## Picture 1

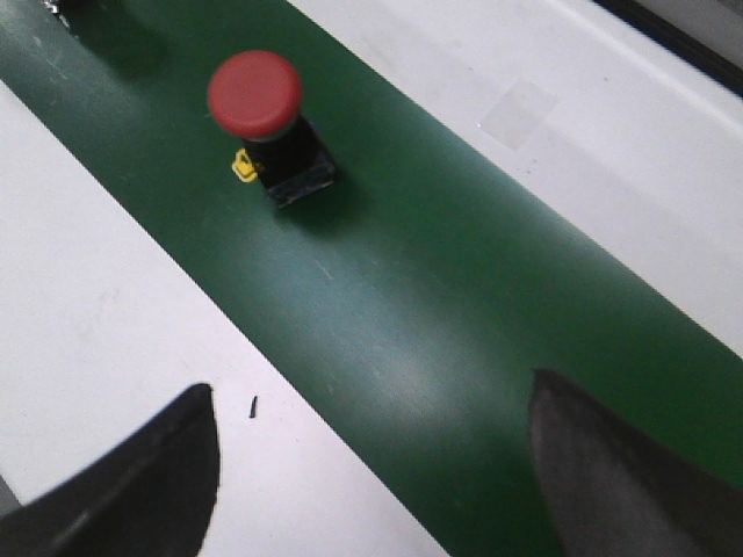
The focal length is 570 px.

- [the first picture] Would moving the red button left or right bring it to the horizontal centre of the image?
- right
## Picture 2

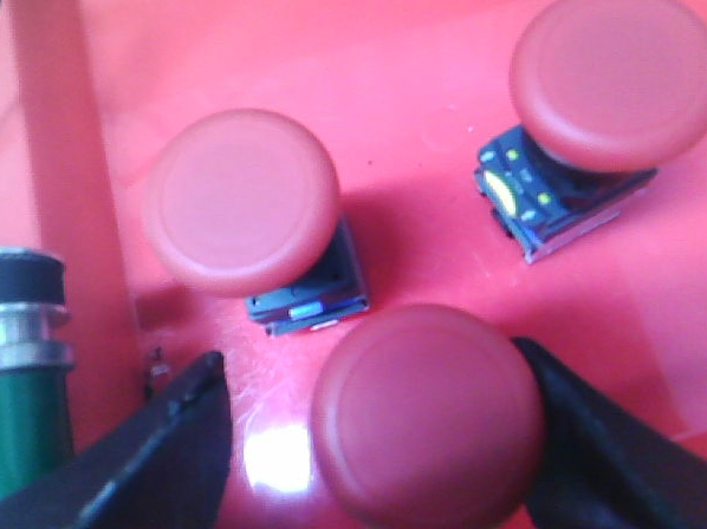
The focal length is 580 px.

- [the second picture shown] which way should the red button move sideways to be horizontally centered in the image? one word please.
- left
